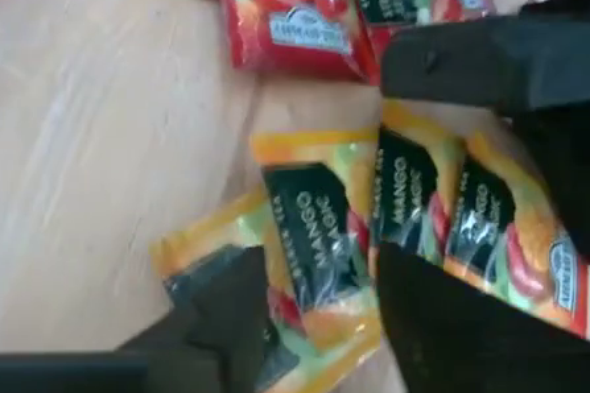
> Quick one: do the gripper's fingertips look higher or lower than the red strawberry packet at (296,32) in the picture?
Lower
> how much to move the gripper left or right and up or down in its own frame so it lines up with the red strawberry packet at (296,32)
4mm left, 53mm up
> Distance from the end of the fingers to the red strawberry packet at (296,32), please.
About 86mm
